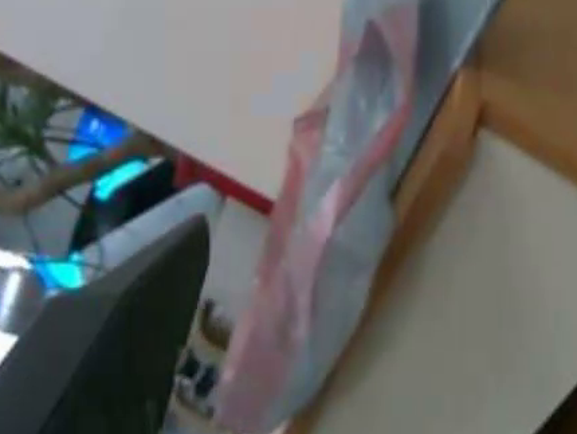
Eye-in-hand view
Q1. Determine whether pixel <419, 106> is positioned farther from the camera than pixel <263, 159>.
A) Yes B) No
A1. B)

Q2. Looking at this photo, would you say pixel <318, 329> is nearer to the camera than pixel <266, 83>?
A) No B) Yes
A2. B)

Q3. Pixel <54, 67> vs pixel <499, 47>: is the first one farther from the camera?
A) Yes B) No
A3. A)

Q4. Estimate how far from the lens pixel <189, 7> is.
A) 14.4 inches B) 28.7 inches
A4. B)

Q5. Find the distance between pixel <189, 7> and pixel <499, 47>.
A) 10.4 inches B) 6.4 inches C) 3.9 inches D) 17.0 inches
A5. D)

